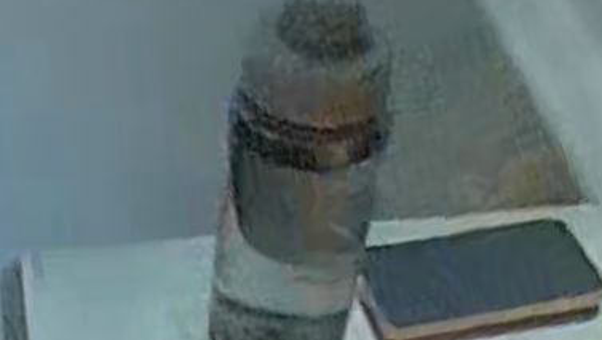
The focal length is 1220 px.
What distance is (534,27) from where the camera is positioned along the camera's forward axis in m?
0.726

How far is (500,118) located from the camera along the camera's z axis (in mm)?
806

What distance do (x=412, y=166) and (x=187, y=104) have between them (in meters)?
0.193

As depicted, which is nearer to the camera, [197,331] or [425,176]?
[197,331]

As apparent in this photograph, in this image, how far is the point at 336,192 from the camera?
2.339ft

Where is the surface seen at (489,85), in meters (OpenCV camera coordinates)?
(0.118, -0.053, 0.774)

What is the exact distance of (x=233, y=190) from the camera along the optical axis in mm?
758

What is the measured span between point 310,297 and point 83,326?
14.4cm

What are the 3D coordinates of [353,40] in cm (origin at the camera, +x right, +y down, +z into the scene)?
(2.7, -6.7, 63.0)

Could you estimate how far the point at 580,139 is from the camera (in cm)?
83.2

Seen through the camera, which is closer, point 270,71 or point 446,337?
point 270,71

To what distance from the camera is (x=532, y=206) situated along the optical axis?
875mm

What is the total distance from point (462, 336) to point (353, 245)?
10.1 centimetres

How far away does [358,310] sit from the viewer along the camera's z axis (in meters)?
0.782

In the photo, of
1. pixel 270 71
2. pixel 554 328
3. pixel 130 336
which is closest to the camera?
pixel 270 71

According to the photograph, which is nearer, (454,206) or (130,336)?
(130,336)

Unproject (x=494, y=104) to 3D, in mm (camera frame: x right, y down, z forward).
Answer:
(124, -42, 792)

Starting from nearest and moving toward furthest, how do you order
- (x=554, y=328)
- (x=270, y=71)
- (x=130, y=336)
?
(x=270, y=71), (x=130, y=336), (x=554, y=328)

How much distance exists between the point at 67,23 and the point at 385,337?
28.4 cm

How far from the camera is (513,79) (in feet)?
2.530

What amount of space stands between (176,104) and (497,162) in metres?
0.242

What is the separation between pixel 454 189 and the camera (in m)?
0.858

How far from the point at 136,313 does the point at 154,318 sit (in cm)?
1.4
